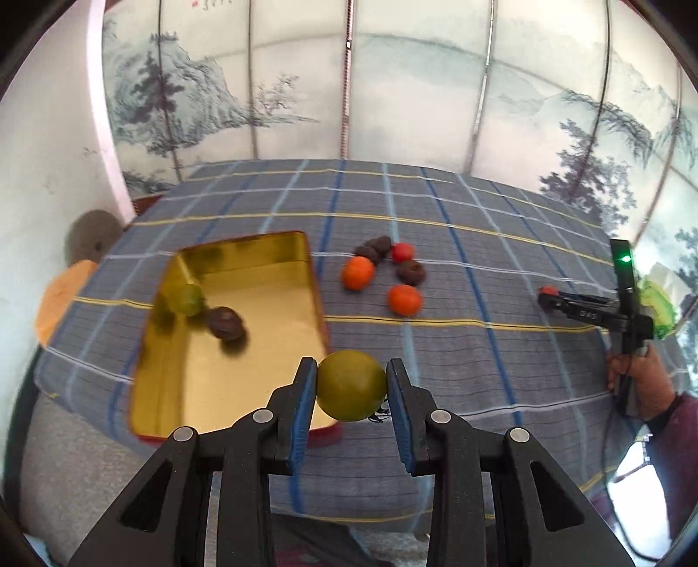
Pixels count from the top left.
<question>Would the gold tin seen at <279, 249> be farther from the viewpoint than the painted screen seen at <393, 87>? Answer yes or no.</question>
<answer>no</answer>
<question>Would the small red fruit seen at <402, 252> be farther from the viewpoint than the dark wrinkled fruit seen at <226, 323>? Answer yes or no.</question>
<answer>yes</answer>
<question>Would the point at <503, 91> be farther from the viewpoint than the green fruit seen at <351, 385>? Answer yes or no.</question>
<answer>yes</answer>
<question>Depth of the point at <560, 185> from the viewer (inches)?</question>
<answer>about 30.8 inches</answer>
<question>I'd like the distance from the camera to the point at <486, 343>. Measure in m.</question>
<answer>about 0.269 metres</answer>
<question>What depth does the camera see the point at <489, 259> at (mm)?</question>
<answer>about 379 millimetres</answer>
